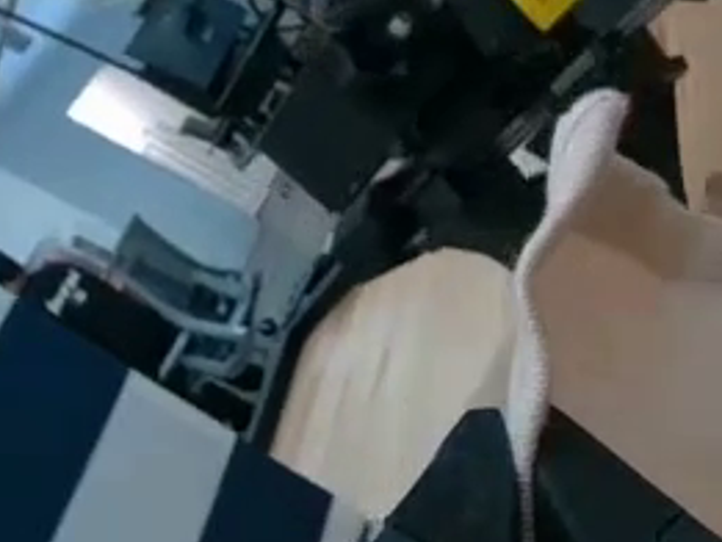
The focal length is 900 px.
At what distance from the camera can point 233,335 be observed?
3.92 m

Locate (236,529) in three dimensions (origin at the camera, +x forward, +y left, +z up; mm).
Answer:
(465, 64, -134)

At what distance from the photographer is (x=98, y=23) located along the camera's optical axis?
456.7 cm

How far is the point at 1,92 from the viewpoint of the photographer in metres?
4.49

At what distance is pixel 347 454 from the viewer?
2.035 ft

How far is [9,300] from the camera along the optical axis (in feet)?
1.49

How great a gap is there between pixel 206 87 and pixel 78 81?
64.6cm

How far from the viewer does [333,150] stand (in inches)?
11.44

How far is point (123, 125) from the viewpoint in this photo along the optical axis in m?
4.62

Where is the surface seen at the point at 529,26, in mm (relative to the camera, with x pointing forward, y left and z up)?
(265, -50, 73)

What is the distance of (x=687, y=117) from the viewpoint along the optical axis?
0.43 m

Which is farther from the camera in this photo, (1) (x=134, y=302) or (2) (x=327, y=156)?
(1) (x=134, y=302)

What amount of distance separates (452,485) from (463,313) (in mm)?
483

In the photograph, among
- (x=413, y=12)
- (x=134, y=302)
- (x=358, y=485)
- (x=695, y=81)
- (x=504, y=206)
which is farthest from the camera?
(x=134, y=302)

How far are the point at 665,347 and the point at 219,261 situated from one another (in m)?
4.37

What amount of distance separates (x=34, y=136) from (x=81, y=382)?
432.9cm

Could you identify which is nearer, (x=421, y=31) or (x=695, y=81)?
(x=421, y=31)

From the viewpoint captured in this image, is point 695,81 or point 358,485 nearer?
point 695,81

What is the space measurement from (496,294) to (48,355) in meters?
0.25

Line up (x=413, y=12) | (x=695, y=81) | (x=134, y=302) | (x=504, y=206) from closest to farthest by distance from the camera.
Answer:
(x=413, y=12)
(x=504, y=206)
(x=695, y=81)
(x=134, y=302)

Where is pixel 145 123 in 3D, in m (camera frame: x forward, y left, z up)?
(4.641, 1.081, 0.746)

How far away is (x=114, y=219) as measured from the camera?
14.603 feet
